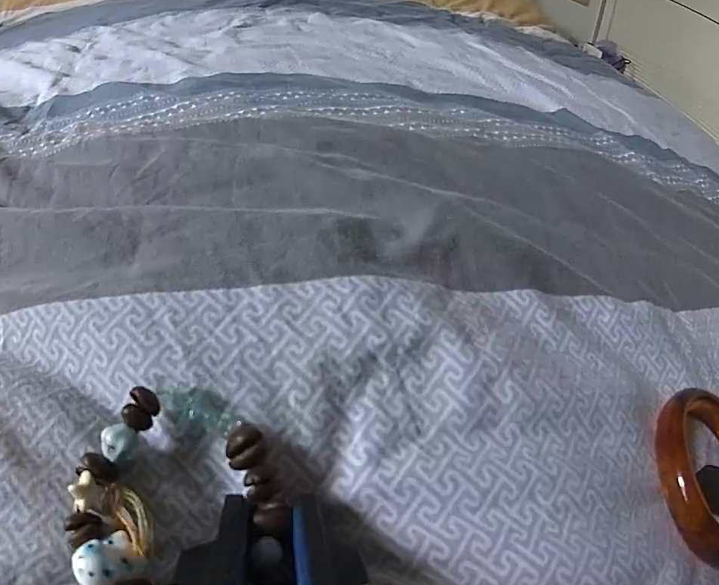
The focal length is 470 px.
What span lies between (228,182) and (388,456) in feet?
0.45

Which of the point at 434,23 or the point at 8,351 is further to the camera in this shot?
the point at 434,23

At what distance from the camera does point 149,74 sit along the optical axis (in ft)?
1.06

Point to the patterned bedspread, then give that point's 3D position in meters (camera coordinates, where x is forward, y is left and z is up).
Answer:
(468, 393), at (0.132, -0.032, -0.028)

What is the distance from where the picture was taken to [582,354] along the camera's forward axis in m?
0.15

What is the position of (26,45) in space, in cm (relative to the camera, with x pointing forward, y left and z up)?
(46.7, 42.9, 38.3)

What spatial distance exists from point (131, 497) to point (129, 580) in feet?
0.07

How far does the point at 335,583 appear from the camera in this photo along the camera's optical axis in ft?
0.24

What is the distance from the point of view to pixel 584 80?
2.043ft

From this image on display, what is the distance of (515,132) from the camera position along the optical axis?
316mm

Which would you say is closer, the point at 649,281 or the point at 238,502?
the point at 238,502

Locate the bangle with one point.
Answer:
(680, 452)

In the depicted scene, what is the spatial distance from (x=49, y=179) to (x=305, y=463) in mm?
190

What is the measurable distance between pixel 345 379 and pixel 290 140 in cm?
15.4

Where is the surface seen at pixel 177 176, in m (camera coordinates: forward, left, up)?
(0.196, 0.079, 0.055)

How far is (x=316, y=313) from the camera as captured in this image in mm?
142

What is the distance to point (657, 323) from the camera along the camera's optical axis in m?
0.18

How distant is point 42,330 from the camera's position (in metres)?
0.12

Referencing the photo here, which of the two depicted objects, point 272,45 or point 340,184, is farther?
point 272,45
